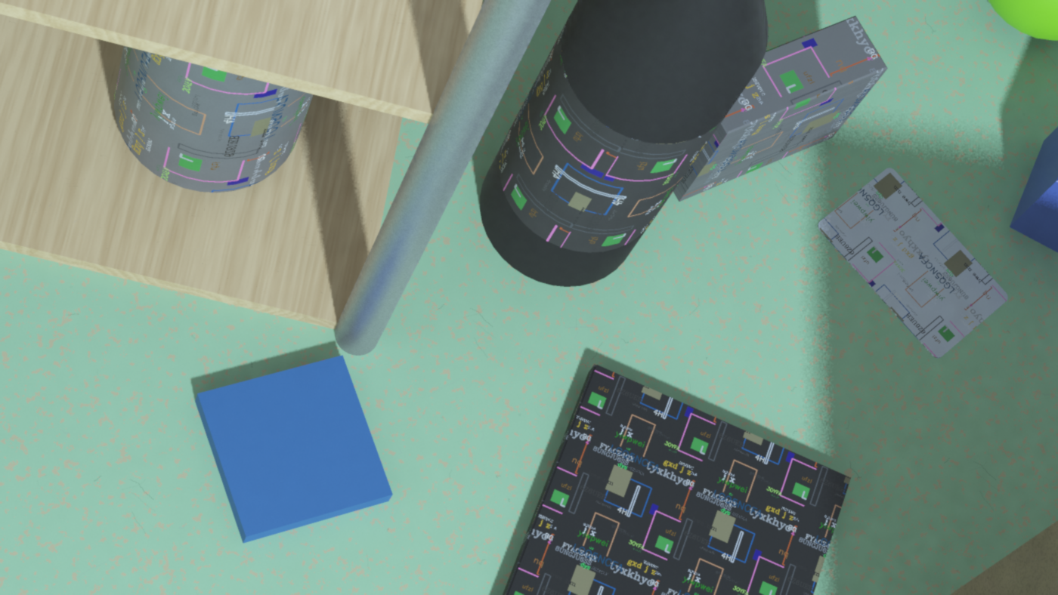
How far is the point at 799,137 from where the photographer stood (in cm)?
114.8

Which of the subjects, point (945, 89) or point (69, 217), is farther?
point (945, 89)

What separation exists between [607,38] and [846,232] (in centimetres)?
25.9

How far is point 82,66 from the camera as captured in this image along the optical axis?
1089 millimetres

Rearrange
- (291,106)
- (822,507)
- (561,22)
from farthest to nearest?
(561,22), (822,507), (291,106)

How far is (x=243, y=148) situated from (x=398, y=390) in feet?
0.421

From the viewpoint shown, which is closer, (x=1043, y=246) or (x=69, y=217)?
(x=69, y=217)

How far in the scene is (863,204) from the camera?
3.835 ft

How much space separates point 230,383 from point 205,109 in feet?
0.417

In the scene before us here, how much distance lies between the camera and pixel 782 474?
3.581 feet

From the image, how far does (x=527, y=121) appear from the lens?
1.036 meters

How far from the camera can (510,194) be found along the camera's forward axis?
42.26 inches

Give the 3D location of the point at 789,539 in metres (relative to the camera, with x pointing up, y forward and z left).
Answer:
(-0.108, 1.080, -0.116)

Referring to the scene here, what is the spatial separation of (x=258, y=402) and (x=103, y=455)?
7.0cm

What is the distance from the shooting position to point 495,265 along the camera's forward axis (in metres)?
1.110

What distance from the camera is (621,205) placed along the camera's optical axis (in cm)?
103.3

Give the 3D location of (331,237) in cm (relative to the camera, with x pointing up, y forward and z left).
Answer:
(2.7, 108.6, 8.8)
